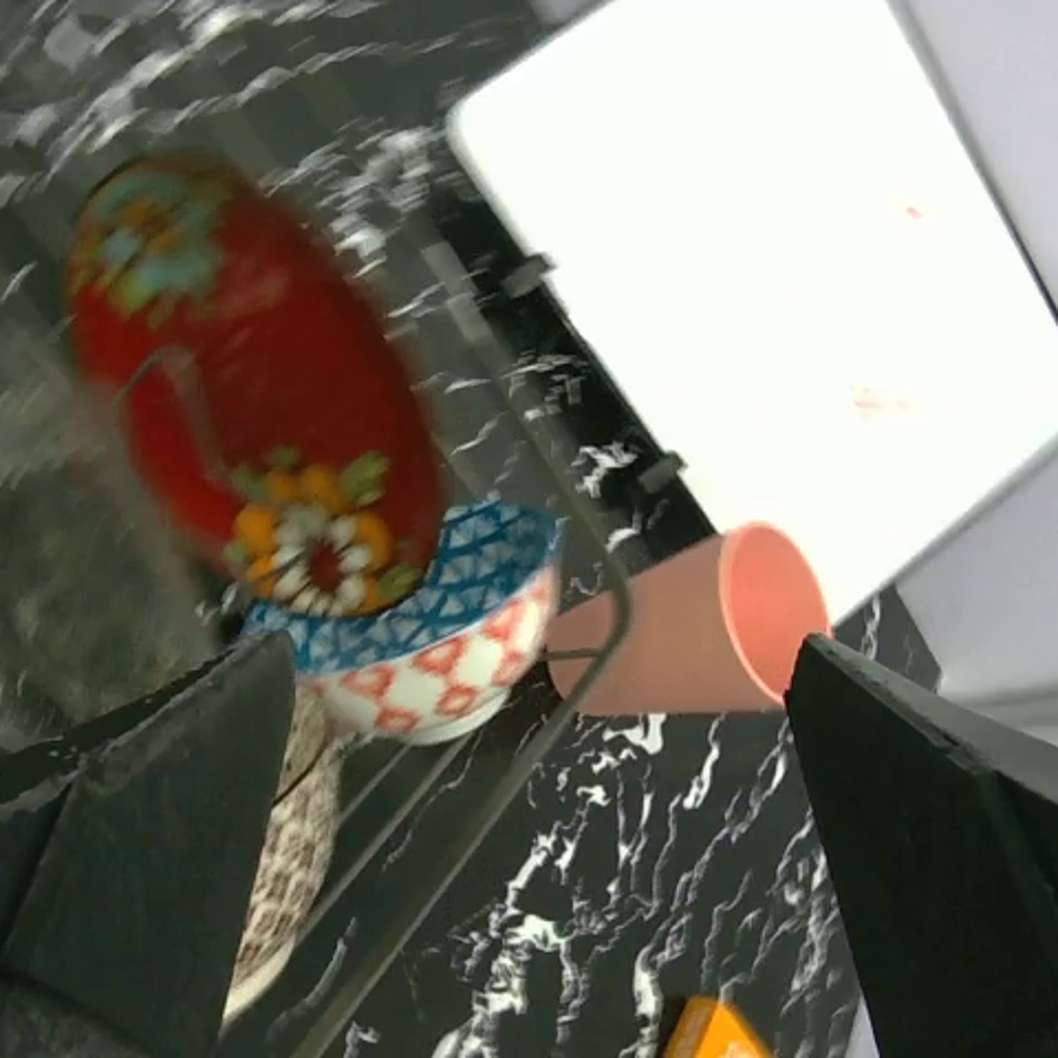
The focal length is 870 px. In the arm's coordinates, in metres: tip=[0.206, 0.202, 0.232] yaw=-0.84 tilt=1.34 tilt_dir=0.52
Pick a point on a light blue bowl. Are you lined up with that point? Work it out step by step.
Light blue bowl: pixel (494, 545)
Going straight down, the gripper lands at: (119, 778)
Gap right in the picture ≈ 0.096 m
Gap up in the picture ≈ 0.087 m
Picture right, in the arm's axes = (cos(yaw), sin(yaw)) = (cos(-0.84), sin(-0.84)) = (0.667, -0.745)
Picture up, in the arm's axes = (-sin(yaw), cos(yaw)) = (0.745, 0.667)
Move = gap right × picture right + gap up × picture up = 0.096 × (0.667, -0.745) + 0.087 × (0.745, 0.667) = (0.129, -0.013) m
Goal = tip + move = (0.206, 0.202) + (0.129, -0.013) = (0.335, 0.189) m
Distance to move = √(0.129² + (-0.013)²) = 0.130 m
Lined up (within 0.02 m)? 0.130 ≥ 0.02, so no
